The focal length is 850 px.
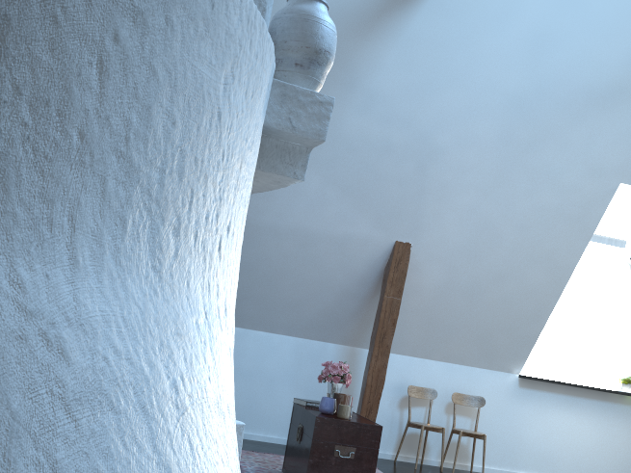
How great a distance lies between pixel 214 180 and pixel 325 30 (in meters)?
0.88

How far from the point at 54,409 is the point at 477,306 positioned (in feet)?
21.6

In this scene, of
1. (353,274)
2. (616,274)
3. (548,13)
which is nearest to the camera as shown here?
(548,13)

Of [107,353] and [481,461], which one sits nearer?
[107,353]

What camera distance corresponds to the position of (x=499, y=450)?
7.84 meters

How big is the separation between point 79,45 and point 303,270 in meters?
5.92

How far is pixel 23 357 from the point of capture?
112cm

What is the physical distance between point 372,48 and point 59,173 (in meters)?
5.04

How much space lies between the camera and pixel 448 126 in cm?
645

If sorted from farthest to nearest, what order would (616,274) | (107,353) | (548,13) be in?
(616,274) > (548,13) > (107,353)

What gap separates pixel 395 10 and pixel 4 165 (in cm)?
506

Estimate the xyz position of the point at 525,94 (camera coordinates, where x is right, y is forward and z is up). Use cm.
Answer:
(155, 631, 105)

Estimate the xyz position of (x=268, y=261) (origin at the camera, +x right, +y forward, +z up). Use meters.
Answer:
(-0.39, 7.13, -0.21)

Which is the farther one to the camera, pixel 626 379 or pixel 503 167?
pixel 626 379

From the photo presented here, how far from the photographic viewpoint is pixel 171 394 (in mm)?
1386

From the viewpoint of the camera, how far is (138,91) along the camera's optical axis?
1.42 meters

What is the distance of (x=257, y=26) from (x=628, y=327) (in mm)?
24023

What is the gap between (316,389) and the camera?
7.59 m

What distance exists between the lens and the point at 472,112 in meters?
6.39

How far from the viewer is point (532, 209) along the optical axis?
689 cm

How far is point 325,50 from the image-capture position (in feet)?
7.87

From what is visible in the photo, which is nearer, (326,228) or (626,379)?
(326,228)

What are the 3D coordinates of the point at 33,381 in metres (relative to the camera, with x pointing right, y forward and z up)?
(-0.37, 1.11, -0.19)
